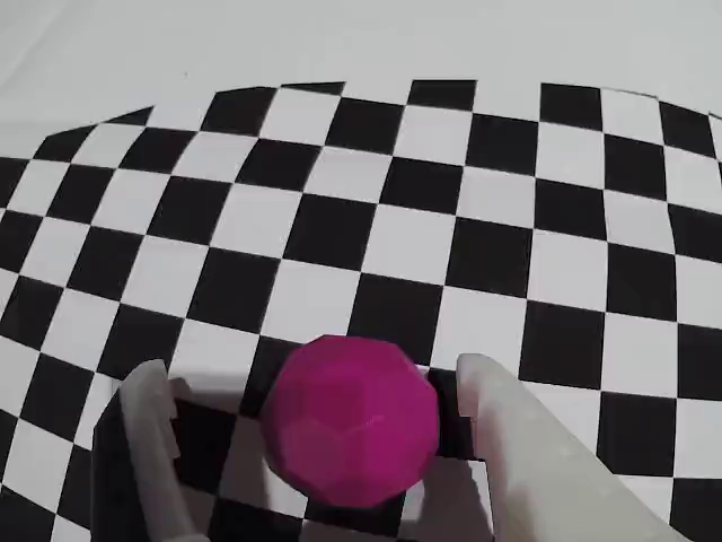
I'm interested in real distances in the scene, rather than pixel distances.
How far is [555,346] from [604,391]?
16mm

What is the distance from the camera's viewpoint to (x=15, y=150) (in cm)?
17.4

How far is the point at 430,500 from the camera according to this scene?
12.2 centimetres

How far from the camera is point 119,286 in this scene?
147 mm

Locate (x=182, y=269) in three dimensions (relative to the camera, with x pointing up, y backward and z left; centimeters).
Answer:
(-0.1, -15.0, 5.7)

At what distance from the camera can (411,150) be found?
16.9cm

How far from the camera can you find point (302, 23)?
0.200m

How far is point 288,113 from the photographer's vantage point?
0.584 feet

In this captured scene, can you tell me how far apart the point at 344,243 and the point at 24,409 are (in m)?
0.099

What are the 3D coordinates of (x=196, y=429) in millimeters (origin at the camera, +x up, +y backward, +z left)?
(-37, -130, 47)

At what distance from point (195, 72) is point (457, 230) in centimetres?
10.6

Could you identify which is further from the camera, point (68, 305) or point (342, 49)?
point (342, 49)

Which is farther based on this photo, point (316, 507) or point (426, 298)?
point (426, 298)

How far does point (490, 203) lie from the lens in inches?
6.28

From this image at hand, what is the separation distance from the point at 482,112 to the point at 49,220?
0.445ft

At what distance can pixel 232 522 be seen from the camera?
0.390ft

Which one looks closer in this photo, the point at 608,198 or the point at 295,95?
the point at 608,198

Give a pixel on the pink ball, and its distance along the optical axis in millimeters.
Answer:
(353, 417), 101 millimeters
